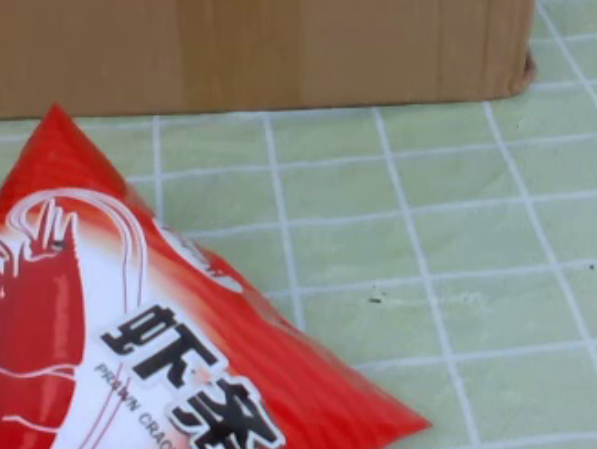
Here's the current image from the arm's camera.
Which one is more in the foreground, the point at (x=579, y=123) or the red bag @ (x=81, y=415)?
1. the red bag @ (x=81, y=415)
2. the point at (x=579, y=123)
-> 1
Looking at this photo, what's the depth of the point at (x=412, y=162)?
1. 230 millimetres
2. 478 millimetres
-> 2
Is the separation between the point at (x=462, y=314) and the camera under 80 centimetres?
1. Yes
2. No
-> 1
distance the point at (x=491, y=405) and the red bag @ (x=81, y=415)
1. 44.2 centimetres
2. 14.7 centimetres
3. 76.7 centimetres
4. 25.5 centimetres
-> 2
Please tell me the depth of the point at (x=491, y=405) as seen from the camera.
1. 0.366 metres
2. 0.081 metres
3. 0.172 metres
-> 1
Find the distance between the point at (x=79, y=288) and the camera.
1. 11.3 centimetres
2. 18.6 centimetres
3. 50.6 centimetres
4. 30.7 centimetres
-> 4
